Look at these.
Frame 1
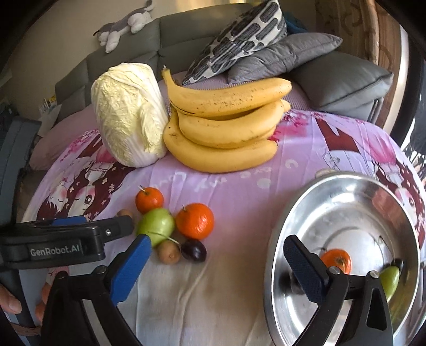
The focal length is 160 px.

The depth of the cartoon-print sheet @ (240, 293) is 5.2 inches.
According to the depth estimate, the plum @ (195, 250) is 5.9 inches from the camera.
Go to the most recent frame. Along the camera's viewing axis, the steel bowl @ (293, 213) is 5.7 inches out.
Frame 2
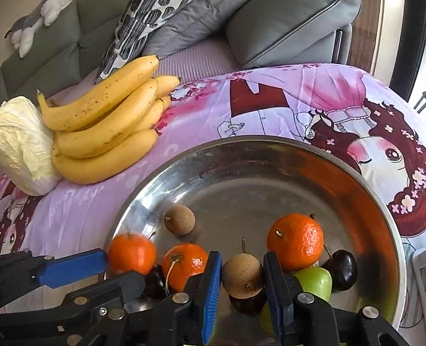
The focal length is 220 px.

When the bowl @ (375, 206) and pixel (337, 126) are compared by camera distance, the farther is pixel (337, 126).
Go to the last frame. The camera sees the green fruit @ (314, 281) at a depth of 4.3 inches.
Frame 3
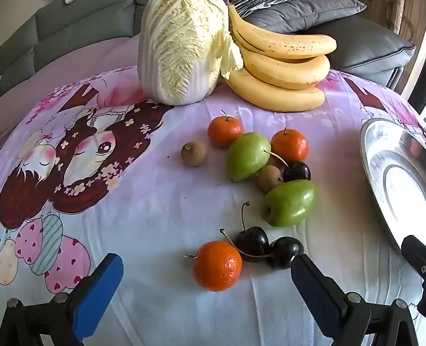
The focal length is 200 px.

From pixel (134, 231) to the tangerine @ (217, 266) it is 3.5 inches.
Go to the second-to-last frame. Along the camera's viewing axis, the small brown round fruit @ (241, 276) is 3.9 inches out.
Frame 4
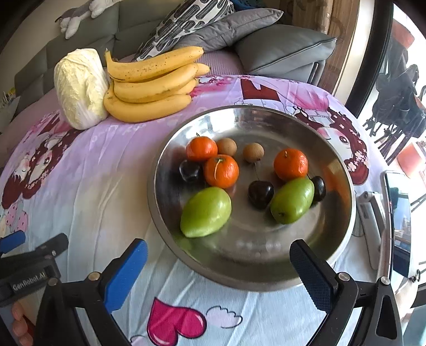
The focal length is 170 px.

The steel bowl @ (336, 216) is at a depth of 6.0 inches.
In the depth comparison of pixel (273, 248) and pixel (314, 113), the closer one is pixel (273, 248).
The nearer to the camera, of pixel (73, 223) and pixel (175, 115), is pixel (73, 223).
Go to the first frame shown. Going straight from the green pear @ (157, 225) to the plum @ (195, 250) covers 1.9 inches.
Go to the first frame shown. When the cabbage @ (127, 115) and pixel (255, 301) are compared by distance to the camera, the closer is pixel (255, 301).
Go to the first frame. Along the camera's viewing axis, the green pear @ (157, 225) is 6.3 inches out.
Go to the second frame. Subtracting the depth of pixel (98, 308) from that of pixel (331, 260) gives 1.9 inches.
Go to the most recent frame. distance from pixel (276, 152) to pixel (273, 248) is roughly 5.2 inches
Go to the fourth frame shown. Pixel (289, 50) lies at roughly 14.1 inches from the camera.
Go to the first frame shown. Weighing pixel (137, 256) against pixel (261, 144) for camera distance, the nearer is pixel (137, 256).
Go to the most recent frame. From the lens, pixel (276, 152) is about 8.9 inches away.
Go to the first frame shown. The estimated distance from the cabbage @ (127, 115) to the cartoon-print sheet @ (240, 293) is 9.1 inches.
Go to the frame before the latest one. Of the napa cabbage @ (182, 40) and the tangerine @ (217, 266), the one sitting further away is the napa cabbage.
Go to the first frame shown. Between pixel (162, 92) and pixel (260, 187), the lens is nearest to pixel (260, 187).
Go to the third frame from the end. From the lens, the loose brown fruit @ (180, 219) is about 6.8 inches away.
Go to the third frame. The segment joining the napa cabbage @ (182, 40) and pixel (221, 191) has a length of 6.4 inches.
